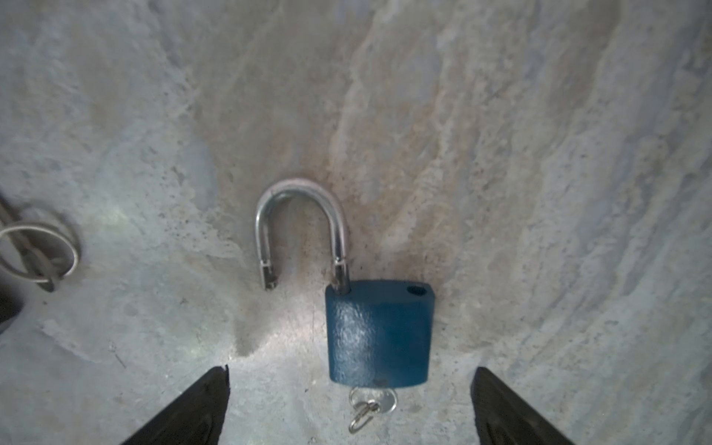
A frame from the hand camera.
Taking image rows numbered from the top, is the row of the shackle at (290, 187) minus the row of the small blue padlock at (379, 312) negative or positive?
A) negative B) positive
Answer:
A) negative
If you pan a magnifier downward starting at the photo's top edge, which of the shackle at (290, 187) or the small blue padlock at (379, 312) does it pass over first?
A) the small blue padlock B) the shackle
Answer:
B) the shackle
